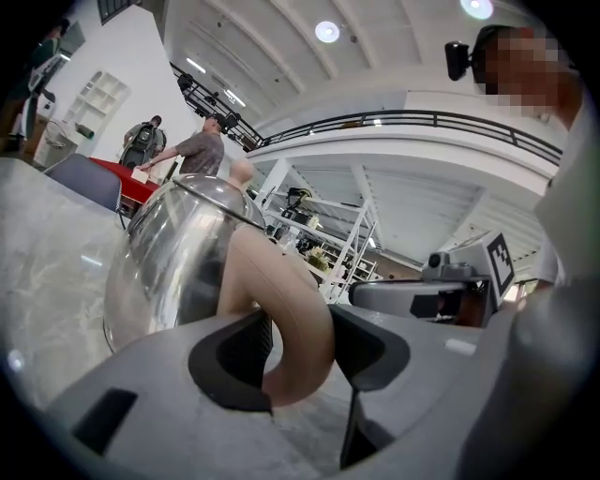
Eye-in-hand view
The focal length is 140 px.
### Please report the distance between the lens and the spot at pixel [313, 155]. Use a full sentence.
Measured from the camera, the spot at pixel [313, 155] is 7.3 ft away.

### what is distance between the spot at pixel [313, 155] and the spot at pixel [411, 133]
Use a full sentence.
The estimated distance from the spot at pixel [411, 133] to the spot at pixel [313, 155] is 4.9 ft.

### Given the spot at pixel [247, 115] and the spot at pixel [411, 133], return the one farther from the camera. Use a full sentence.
For the spot at pixel [247, 115] versus the spot at pixel [411, 133], the deeper object is the spot at pixel [247, 115].

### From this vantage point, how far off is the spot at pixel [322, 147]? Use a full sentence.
Looking through the camera, the spot at pixel [322, 147] is about 7.0 ft away.

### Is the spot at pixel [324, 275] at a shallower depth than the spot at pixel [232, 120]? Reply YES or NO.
YES

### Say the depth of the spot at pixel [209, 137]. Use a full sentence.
Along the camera's viewing axis, the spot at pixel [209, 137] is 3.3 ft out.

